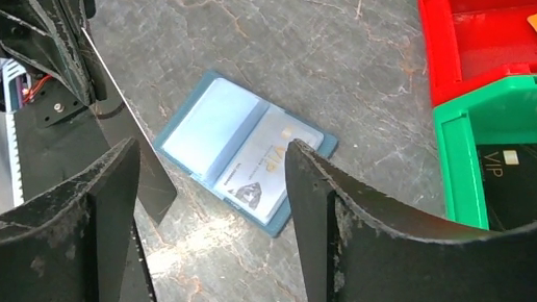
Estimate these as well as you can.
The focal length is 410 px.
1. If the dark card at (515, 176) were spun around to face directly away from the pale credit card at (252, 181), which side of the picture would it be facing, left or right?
right
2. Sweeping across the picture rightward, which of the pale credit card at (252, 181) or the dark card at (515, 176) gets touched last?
the dark card
